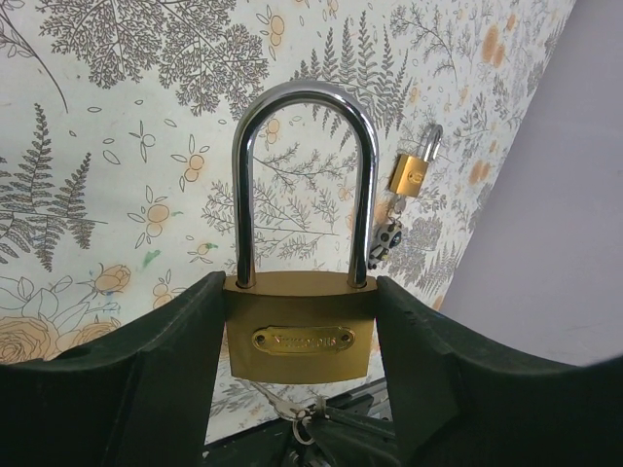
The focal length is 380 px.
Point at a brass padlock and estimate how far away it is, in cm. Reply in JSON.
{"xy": [299, 325], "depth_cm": 14.0}
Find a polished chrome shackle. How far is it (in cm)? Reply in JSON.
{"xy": [290, 92], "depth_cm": 11.6}
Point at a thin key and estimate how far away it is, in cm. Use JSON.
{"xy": [288, 411], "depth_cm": 22.3}
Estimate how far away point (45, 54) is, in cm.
15.4
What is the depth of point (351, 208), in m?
0.359
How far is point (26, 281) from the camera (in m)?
0.180
